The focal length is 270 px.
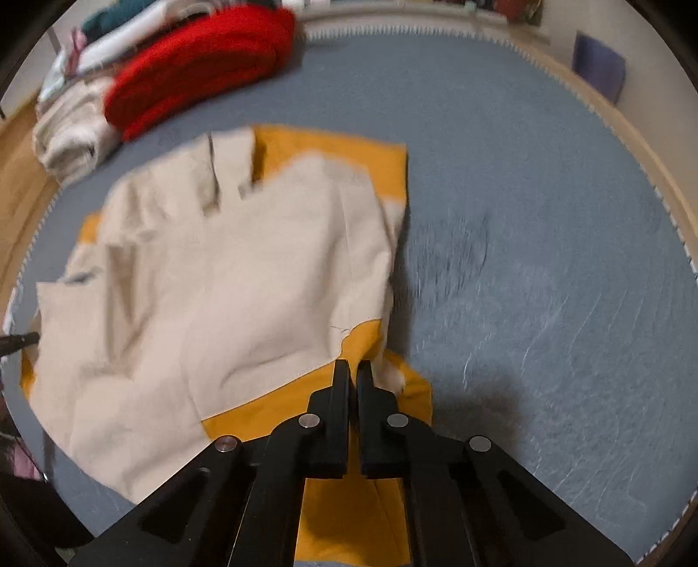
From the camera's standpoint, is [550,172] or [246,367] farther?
[550,172]

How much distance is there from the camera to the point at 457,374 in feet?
0.601

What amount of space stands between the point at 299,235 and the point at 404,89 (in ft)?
1.312

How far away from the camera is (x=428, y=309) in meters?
0.208

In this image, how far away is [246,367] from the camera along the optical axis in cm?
17.9

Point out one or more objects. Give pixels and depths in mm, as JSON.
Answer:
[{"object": "grey mat", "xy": [545, 217], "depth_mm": 229}, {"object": "cream-and-orange jacket", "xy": [227, 279], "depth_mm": 207}]

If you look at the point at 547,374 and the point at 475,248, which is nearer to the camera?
the point at 547,374

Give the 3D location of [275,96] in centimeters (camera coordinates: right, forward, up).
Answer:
(-15.7, 43.8, 41.4)

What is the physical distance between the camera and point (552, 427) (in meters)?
0.148

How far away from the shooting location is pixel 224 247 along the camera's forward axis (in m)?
0.228

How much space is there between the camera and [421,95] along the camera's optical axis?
1.210 ft

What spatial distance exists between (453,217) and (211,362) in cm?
25.0

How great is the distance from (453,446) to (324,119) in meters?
0.436

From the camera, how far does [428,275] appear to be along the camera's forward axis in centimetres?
22.1

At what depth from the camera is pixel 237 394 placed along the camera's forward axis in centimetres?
17.3

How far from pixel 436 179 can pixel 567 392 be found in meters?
0.251

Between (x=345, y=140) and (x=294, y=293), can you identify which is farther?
(x=345, y=140)

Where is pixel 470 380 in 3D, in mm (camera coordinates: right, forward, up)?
(89, 179, -63)
